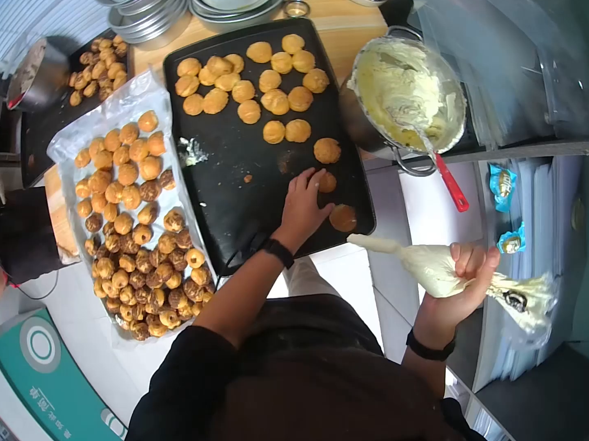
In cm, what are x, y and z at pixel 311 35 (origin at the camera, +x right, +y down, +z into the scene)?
(4.0, -49.5, 53.3)

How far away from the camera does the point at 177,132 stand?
55.8 cm

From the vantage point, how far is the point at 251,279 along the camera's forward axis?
1.227 ft

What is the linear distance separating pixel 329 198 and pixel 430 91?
1.185 feet

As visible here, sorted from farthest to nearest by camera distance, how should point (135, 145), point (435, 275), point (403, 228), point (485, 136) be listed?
point (403, 228) > point (135, 145) > point (485, 136) > point (435, 275)

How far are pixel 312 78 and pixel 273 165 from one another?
0.231m

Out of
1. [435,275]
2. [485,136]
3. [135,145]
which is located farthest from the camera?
[135,145]

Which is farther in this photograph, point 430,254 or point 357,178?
point 357,178

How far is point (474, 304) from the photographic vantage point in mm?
233

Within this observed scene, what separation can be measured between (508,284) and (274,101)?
55.8 centimetres

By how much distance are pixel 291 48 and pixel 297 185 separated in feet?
1.153

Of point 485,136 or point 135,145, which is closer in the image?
point 485,136

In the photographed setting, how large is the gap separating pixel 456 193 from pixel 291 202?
305 millimetres

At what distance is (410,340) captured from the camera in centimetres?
31.1

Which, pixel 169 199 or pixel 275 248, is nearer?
pixel 275 248

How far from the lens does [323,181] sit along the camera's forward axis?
1.831ft

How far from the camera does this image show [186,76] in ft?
1.656

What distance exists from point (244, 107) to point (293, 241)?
0.324 m

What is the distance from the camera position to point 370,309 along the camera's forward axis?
2.647 metres

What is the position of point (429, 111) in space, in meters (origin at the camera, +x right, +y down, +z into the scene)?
(0.294, -0.245, 0.458)

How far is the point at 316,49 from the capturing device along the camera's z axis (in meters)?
0.538

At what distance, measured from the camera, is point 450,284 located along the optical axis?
253 millimetres

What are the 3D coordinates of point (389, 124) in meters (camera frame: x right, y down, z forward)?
(0.205, -0.212, 0.494)
